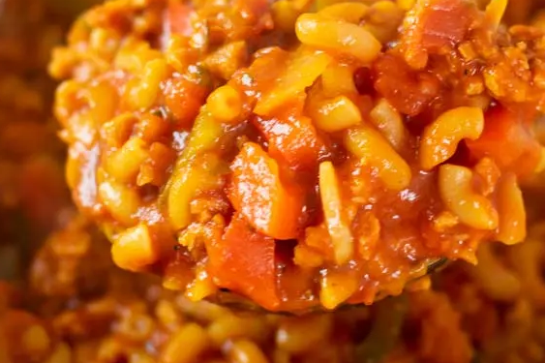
Where along the depth axis is the diced red tomato @ x=265, y=194, counting from the camera in centimetres? Roughly is fine. Don't use digits.
Answer:
Thirty-one centimetres.
Estimate depth: point x=224, y=340. I need it in centimetres. Roughly is fine. Don't use digits.
Answer:
Thirty-six centimetres.
For this image, determine the depth of point x=421, y=86. I need it in centimetres. Roughly is fine. Don't use digits.
Answer:
Thirty-two centimetres.
